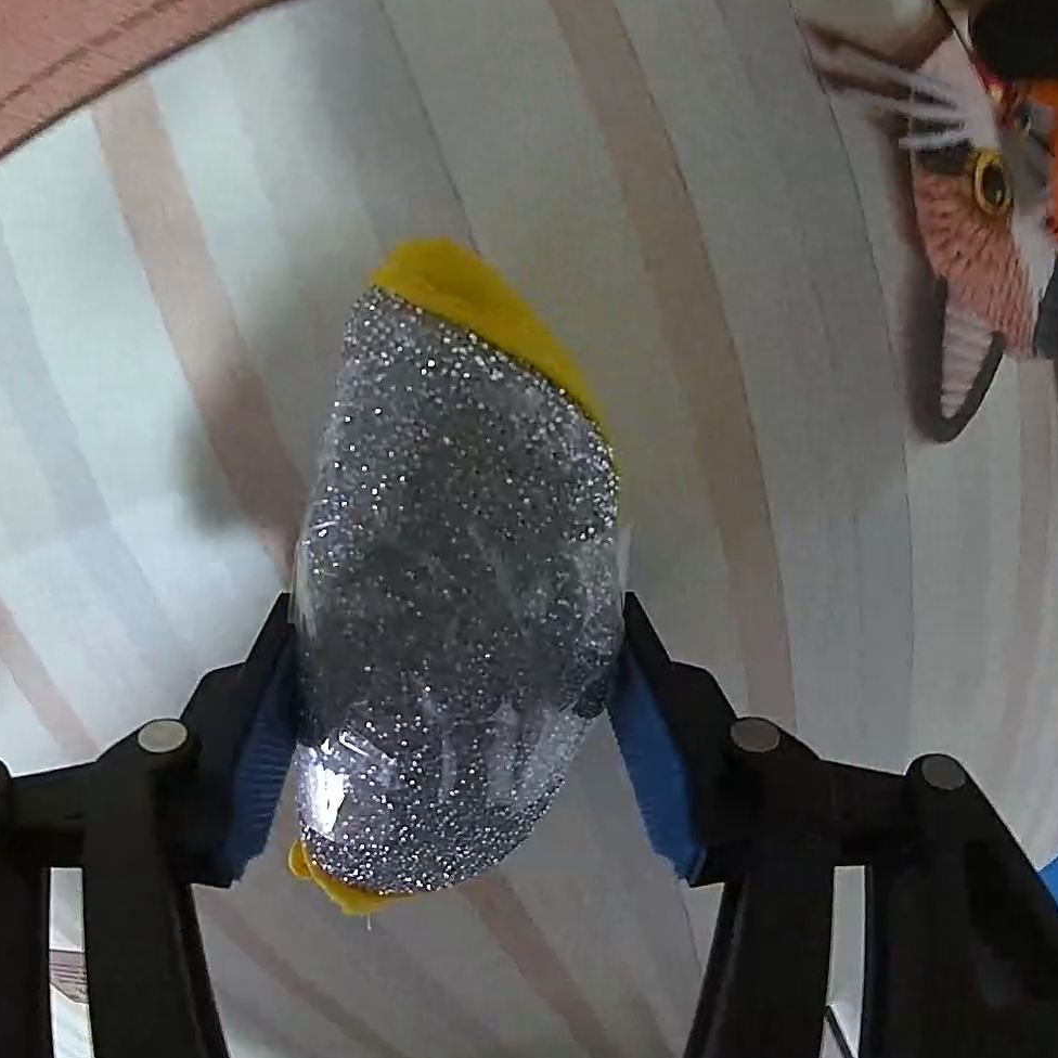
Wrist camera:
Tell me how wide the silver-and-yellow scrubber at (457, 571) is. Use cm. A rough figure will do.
Approximately 5 centimetres.
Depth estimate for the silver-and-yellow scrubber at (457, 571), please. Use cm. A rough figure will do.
Approximately 9 centimetres.
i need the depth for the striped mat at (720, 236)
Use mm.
Approximately 108 millimetres.
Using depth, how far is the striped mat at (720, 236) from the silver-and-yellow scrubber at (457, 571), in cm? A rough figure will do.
Approximately 7 centimetres.
